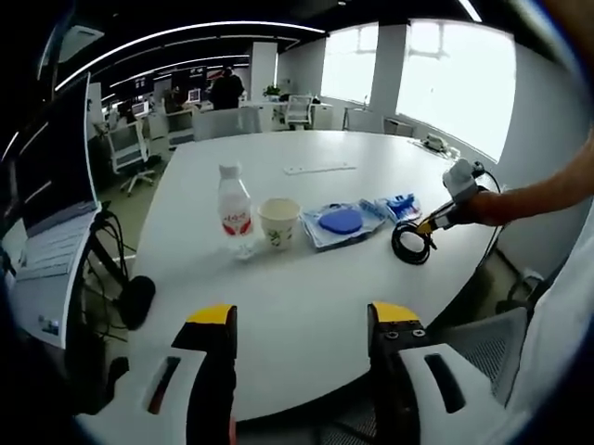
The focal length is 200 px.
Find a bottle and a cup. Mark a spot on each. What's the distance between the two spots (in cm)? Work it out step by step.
Bottle: pixel (234, 198), depth ~ 26.8 cm
Cup: pixel (279, 212), depth ~ 36.7 cm
Offset in the image plane ~ 5.7 cm
Depth offset = 36.7 - 26.8 = 9.9 cm
Distance = sqrt(offset in the image plane**2 + depth offset**2) = sqrt(5.7**2 + 9.9**2) = 11.4 cm
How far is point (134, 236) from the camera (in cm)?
129.8
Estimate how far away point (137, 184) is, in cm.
200.4
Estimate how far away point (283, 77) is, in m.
5.074
